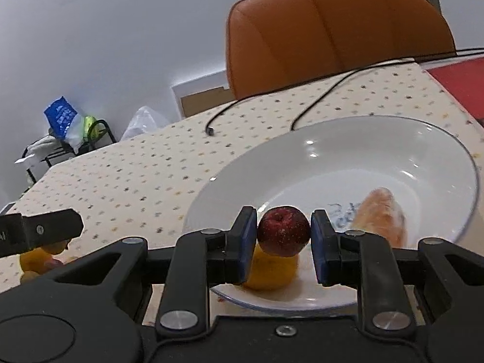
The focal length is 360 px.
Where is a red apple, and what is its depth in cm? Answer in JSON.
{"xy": [282, 230], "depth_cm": 12.5}
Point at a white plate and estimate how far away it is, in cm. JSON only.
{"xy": [328, 165], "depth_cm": 31.9}
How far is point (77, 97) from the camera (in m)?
1.852
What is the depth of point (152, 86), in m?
1.831
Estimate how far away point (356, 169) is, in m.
0.307
